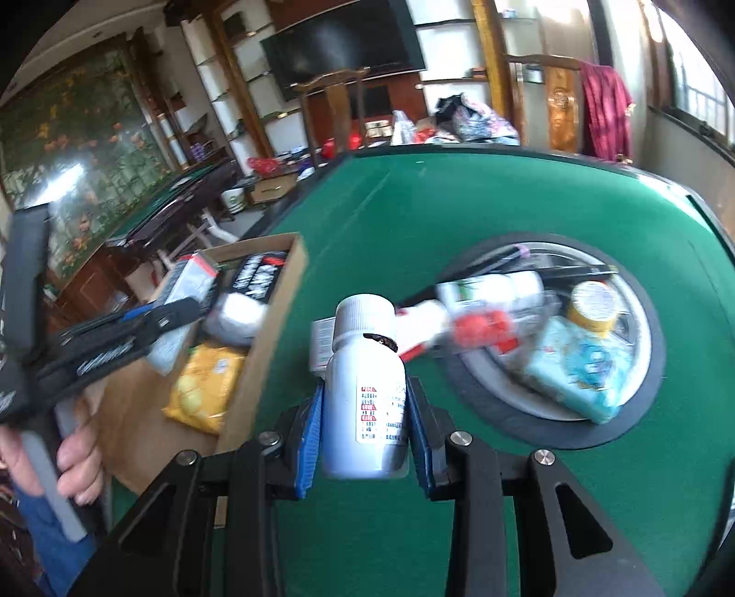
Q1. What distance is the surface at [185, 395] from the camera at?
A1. The surface at [185, 395] sits about 196 millimetres away.

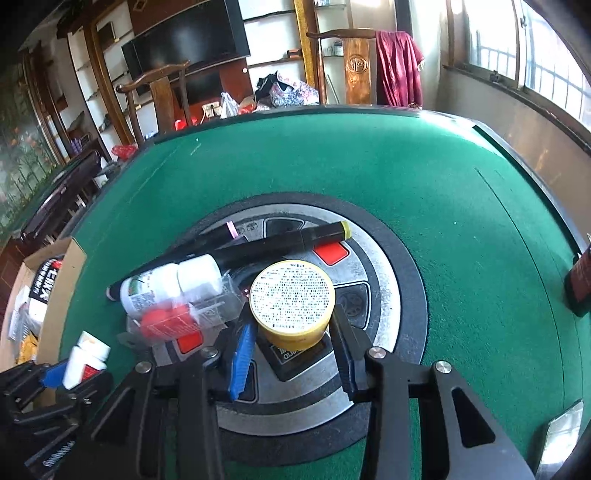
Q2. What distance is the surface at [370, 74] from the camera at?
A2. The surface at [370, 74] sits about 771 millimetres away.

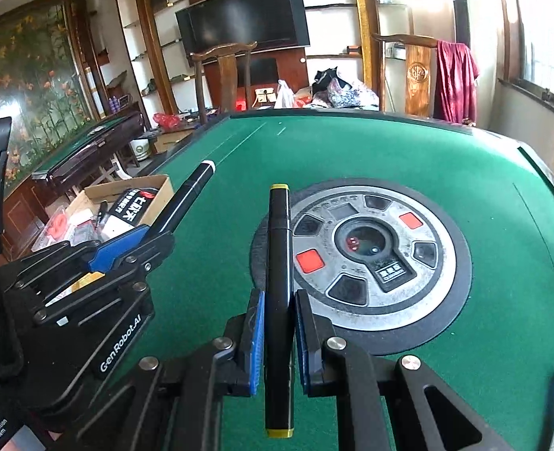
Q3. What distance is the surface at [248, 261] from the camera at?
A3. The surface at [248, 261] sits about 241 millimetres away.

